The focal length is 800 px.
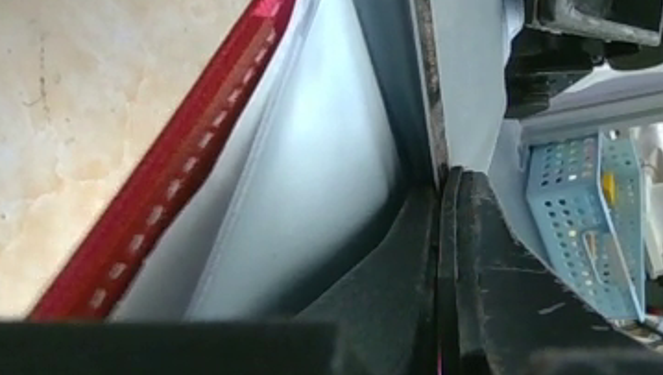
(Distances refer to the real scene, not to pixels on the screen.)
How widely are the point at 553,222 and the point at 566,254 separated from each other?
0.145ft

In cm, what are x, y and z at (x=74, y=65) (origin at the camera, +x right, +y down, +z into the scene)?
(-9.8, -4.8, 32.5)

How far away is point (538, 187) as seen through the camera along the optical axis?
850 millimetres

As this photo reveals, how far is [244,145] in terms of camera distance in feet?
0.323

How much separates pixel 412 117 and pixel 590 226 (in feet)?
2.484

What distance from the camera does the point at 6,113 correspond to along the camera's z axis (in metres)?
0.294

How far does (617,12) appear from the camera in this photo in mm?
224

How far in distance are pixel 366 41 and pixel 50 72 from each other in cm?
21.8

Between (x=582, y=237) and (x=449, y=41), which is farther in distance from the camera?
(x=582, y=237)

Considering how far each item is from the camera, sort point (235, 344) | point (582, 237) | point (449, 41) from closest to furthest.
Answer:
1. point (235, 344)
2. point (449, 41)
3. point (582, 237)

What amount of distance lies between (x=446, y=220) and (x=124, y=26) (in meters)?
0.263

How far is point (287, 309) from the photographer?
0.365 ft

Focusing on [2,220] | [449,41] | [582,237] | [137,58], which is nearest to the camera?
[449,41]

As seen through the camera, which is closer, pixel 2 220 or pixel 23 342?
pixel 23 342

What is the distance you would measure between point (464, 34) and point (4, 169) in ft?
0.651

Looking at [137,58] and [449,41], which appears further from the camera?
[137,58]

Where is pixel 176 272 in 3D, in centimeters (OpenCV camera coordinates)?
(-1.6, 0.9, 9.0)

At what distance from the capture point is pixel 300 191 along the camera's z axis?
110mm

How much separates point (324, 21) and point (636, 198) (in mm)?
1051

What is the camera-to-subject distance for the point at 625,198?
1.037 metres

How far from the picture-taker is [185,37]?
38.8 centimetres

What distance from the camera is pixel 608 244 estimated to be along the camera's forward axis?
84.6 cm

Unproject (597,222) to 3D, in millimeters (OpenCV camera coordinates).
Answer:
(286, 39, 837)
